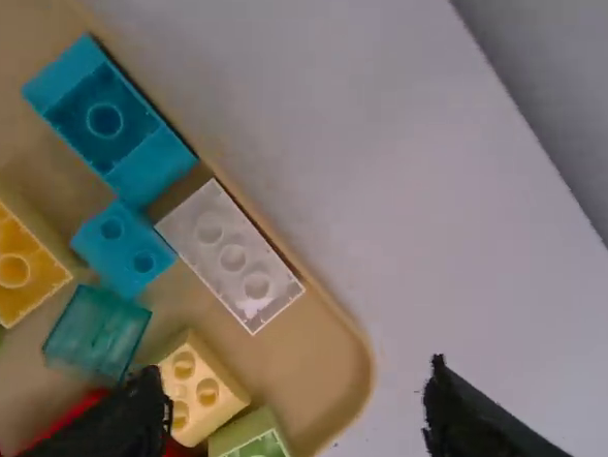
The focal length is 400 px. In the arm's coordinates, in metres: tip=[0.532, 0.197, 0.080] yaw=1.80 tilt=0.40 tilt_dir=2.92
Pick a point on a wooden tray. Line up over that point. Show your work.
Wooden tray: pixel (349, 406)
Spot straight below the gripper: (256, 301)
Error right in the picture ≈ 0.048 m
Error up in the picture ≈ -0.060 m
Picture right, in the arm's axes = (cos(yaw), sin(yaw)) = (cos(1.80), sin(1.80)) = (-0.227, 0.974)
Picture up, in the arm's axes = (-sin(yaw), cos(yaw)) = (-0.974, -0.227)
Move = error right * picture right + error up * picture up = 0.048 * (-0.227, 0.974) + (-0.060) * (-0.974, -0.227) = (0.048, 0.060) m
Target = tip + move = (0.532, 0.197) + (0.048, 0.060) = (0.580, 0.257) m
Length of the move = sqrt(0.048^2 + 0.060^2) = 0.077 m
Already lined up (within 0.02 m)? 0.077 >= 0.02, so no
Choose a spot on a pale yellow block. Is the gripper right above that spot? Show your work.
Pale yellow block: pixel (199, 389)
Spot straight below the gripper: (256, 301)
Error right in the picture ≈ -0.026 m
Error up in the picture ≈ -0.037 m
Picture right, in the arm's axes = (cos(yaw), sin(yaw)) = (cos(1.80), sin(1.80)) = (-0.227, 0.974)
Picture up, in the arm's axes = (-sin(yaw), cos(yaw)) = (-0.974, -0.227)
Move = error right * picture right + error up * picture up = -0.026 * (-0.227, 0.974) + (-0.037) * (-0.974, -0.227) = (0.042, -0.017) m
Target = tip + move = (0.532, 0.197) + (0.042, -0.017) = (0.574, 0.180) m
Length of the move = sqrt(0.042^2 + (-0.017)^2) = 0.045 m
Lined up (within 0.02 m)? 0.045 >= 0.02, so no
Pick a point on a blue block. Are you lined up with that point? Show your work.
Blue block: pixel (113, 126)
Spot straight below the gripper: (256, 301)
Error right in the picture ≈ -0.055 m
Error up in the picture ≈ 0.073 m
Picture right, in the arm's axes = (cos(yaw), sin(yaw)) = (cos(1.80), sin(1.80)) = (-0.227, 0.974)
Picture up, in the arm's axes = (-sin(yaw), cos(yaw)) = (-0.974, -0.227)
Move = error right * picture right + error up * picture up = -0.055 * (-0.227, 0.974) + 0.073 * (-0.974, -0.227) = (-0.059, -0.070) m
Target = tip + move = (0.532, 0.197) + (-0.059, -0.070) = (0.473, 0.127) m
Length of the move = sqrt((-0.059)^2 + (-0.070)^2) = 0.092 m
Lined up (within 0.02 m)? 0.092 >= 0.02, so no
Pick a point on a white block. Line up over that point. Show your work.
White block: pixel (228, 257)
Spot straight below the gripper: (256, 301)
Error right in the picture ≈ -0.013 m
Error up in the picture ≈ 0.020 m
Picture right, in the arm's axes = (cos(yaw), sin(yaw)) = (cos(1.80), sin(1.80)) = (-0.227, 0.974)
Picture up, in the arm's axes = (-sin(yaw), cos(yaw)) = (-0.974, -0.227)
Move = error right * picture right + error up * picture up = -0.013 * (-0.227, 0.974) + 0.020 * (-0.974, -0.227) = (-0.017, -0.017) m
Target = tip + move = (0.532, 0.197) + (-0.017, -0.017) = (0.515, 0.180) m
Length of the move = sqrt((-0.017)^2 + (-0.017)^2) = 0.024 m
Already lined up (within 0.02 m)? 0.024 >= 0.02, so no
